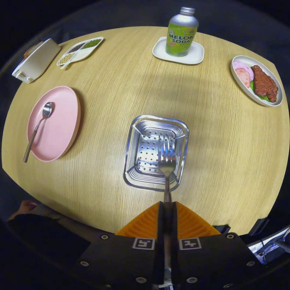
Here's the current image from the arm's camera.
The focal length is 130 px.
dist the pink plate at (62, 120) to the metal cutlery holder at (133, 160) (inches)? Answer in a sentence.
distance from the pink plate at (62, 120) to the metal cutlery holder at (133, 160) is roughly 8.7 inches

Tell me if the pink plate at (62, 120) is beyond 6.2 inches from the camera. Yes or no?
yes

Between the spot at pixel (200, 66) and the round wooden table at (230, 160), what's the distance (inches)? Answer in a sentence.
As the crow flies, the spot at pixel (200, 66) to the round wooden table at (230, 160) is 11.0 inches.

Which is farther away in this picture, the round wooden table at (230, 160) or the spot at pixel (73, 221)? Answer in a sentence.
Between the round wooden table at (230, 160) and the spot at pixel (73, 221), the object deeper in the scene is the spot at pixel (73, 221).

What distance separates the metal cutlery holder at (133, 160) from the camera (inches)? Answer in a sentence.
In this image, the depth of the metal cutlery holder at (133, 160) is roughly 10.5 inches.

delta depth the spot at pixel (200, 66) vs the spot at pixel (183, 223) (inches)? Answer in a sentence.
In this image, the spot at pixel (200, 66) is behind the spot at pixel (183, 223) by roughly 6.7 inches.

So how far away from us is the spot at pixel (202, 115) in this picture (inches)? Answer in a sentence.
From the viewpoint of this photo, the spot at pixel (202, 115) is 10.0 inches away.

